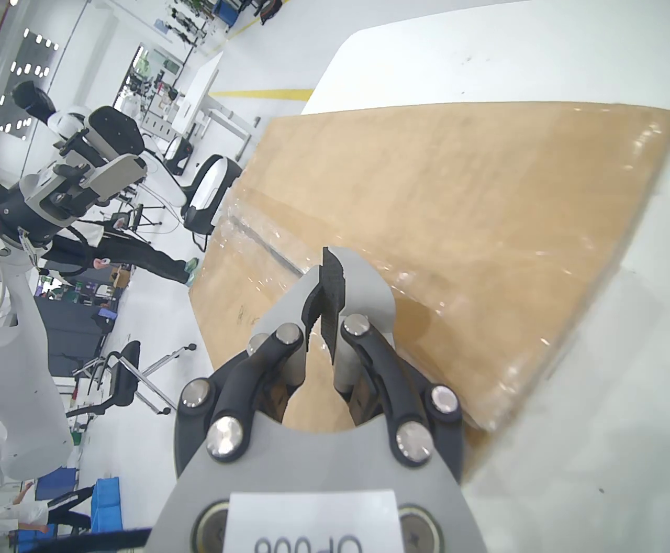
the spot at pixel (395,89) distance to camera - 38.4 cm
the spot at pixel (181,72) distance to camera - 521.0 cm
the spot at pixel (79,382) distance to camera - 403.0 cm
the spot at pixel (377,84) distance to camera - 42.0 cm
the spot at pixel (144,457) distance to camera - 212.7 cm
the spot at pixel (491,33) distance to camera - 28.8 cm
